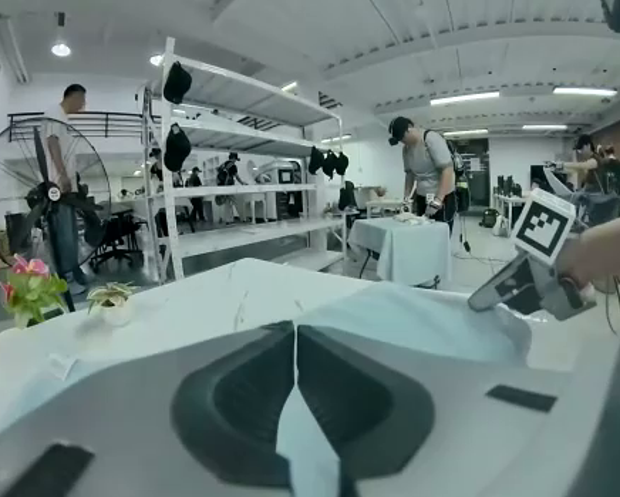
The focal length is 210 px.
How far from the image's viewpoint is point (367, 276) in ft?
7.641

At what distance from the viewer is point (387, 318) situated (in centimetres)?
34.6

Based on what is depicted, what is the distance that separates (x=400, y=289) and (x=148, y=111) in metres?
1.982

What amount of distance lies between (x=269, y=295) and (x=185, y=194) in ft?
3.322

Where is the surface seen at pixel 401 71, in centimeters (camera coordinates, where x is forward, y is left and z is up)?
(272.8, -157.4, 283.8)

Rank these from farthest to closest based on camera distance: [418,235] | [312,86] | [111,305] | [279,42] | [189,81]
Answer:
[312,86]
[279,42]
[418,235]
[189,81]
[111,305]

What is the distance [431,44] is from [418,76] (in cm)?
117.7

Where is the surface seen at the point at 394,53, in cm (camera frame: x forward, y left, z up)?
(207.2, -116.9, 250.0)

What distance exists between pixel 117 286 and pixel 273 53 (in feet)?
9.876

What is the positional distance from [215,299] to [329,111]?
2.388m

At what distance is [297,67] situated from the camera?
2.356 metres

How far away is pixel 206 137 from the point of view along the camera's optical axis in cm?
136.5

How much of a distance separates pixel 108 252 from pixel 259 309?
8.705ft

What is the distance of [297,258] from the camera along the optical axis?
8.402 ft

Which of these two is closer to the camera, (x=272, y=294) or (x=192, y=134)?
(x=272, y=294)

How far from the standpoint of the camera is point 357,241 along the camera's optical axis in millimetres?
2016

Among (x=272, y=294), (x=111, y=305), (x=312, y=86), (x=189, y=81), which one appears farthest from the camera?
(x=312, y=86)

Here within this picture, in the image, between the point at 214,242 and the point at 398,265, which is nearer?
the point at 214,242

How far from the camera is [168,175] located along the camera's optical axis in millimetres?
1007

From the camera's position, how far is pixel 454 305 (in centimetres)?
35.4

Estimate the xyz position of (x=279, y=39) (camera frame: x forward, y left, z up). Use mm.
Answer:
(1891, 331, 2528)

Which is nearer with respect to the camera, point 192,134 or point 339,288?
point 339,288

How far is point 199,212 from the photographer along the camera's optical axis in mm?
5568
